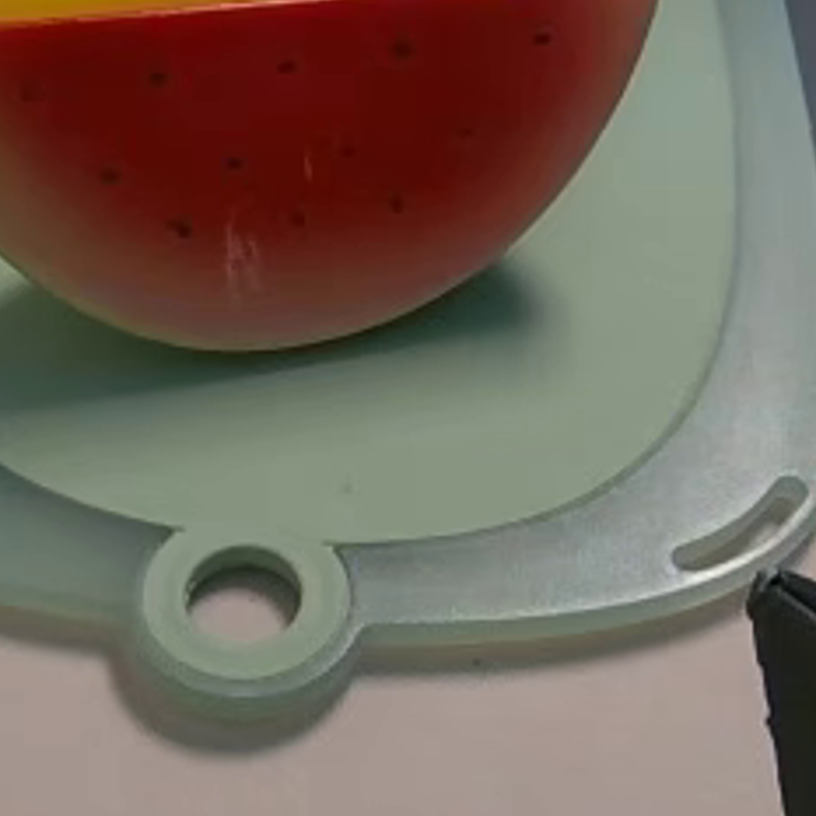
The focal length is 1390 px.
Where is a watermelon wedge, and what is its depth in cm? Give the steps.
Location: (243, 173)
Endpoints: (266, 0), (299, 345)
Size in pixels = sqrt((299 - 266)^2 + (345 - 0)^2) = 347 px
Physical size ≈ 5.9 cm
Distance from the camera = focal length * physical size / size in pixels = 1390 * 5.9 / 347 = 23.6 cm
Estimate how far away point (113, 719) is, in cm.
21.0
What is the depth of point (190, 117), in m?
0.22
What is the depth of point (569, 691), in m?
0.21
